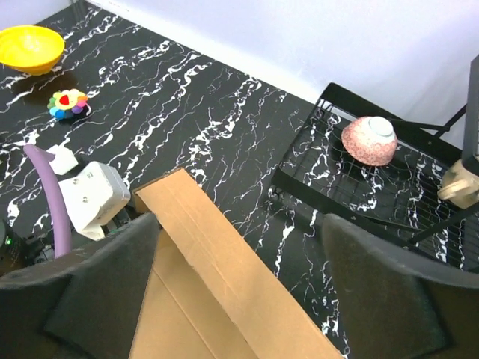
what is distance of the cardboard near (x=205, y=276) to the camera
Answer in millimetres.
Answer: about 261 millimetres
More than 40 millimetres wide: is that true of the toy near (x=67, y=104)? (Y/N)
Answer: Y
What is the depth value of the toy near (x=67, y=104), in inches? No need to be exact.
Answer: about 22 inches
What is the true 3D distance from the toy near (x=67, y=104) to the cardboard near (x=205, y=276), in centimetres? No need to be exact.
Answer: about 47 centimetres
